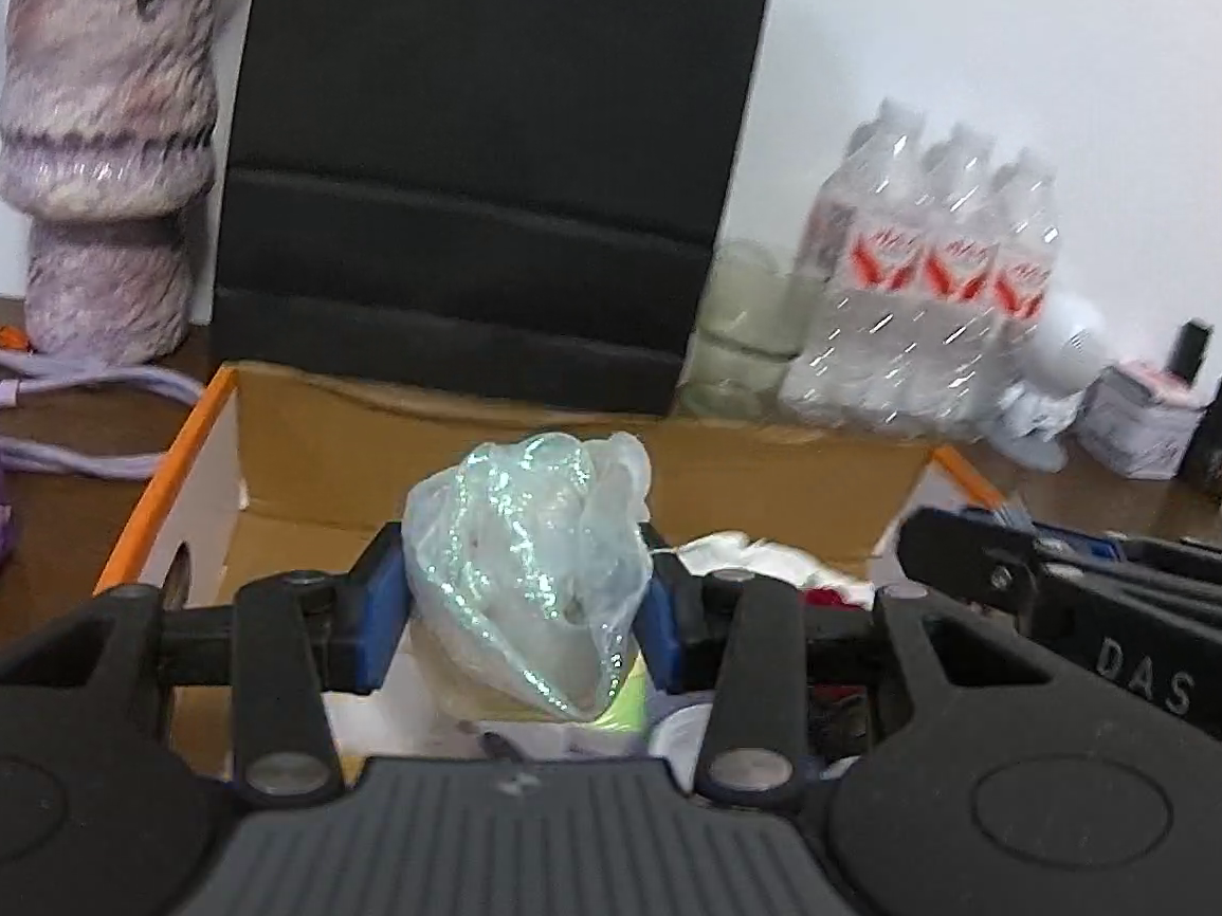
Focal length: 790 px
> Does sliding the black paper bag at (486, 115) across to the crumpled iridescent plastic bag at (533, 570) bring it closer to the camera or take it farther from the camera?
closer
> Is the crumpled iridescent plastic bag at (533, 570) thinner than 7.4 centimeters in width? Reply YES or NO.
YES
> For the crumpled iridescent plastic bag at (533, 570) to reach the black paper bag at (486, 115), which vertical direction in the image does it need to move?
up
